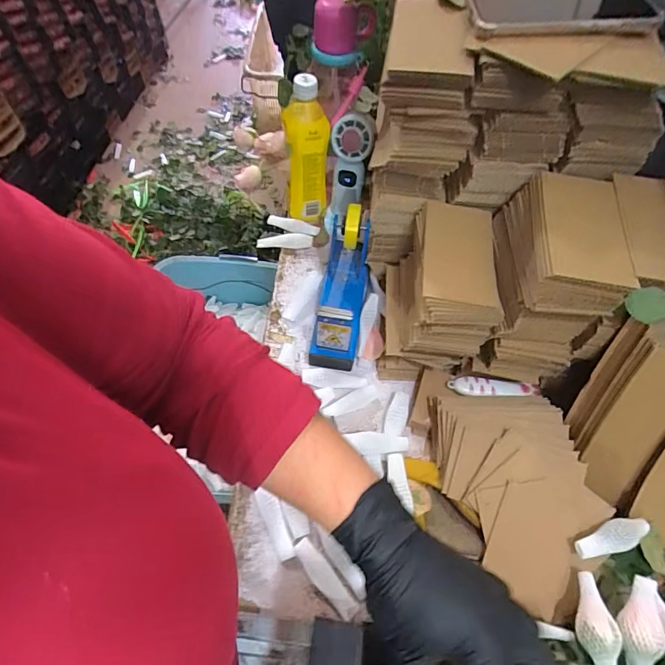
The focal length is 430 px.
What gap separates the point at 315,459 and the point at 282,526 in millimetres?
251

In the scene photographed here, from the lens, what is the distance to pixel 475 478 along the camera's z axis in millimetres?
464

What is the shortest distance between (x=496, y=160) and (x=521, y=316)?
171 mm

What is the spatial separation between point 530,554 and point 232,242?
1587 mm

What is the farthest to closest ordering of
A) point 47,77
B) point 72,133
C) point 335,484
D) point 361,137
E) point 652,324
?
point 72,133
point 47,77
point 361,137
point 652,324
point 335,484

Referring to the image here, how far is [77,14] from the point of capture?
1.780m

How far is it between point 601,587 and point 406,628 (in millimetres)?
322

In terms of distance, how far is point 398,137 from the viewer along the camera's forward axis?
462 mm

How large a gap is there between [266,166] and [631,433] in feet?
2.598

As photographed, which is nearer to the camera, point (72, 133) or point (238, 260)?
point (238, 260)

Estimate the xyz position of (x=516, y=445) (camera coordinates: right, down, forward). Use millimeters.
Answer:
(204, 125, 472)

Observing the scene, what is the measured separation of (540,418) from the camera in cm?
49.5

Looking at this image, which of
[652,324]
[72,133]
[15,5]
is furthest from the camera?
[72,133]

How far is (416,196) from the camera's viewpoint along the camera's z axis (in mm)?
521

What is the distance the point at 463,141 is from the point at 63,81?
1888 mm

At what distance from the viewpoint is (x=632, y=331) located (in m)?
0.413

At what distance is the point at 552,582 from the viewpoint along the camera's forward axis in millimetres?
439

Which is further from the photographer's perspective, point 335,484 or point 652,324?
point 652,324

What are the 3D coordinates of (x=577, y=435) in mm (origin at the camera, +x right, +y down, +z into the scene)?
(278, 117, 484)

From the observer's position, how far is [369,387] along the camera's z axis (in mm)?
563

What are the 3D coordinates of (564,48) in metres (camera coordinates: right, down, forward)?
(0.206, -0.252, 0.377)

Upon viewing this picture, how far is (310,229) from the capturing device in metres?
0.709

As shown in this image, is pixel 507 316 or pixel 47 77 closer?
pixel 507 316
